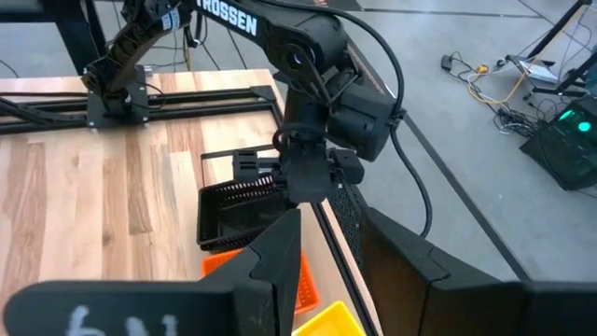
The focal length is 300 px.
Quick one: depth of the spot at column 67, row 155? Answer: 628 millimetres or so.
Verify: the spot at column 463, row 99 has smaller depth from the camera than the spot at column 231, row 65. Answer: No
depth of the spot at column 230, row 91 Answer: Its depth is about 832 millimetres.
Compute the norm of the vector from the spot at column 67, row 155 to the spot at column 469, row 43. Answer: Close to 3906 millimetres.
Estimate the distance from the camera to the spot at column 469, row 43. Answer: It's about 3380 millimetres away.
How far away does the spot at column 232, row 113 sit from the point where this was shot? Answer: Looks like 799 millimetres.
What distance is there between the spot at column 463, row 99 and the spot at column 153, row 202? Answer: That's roughly 2785 millimetres.
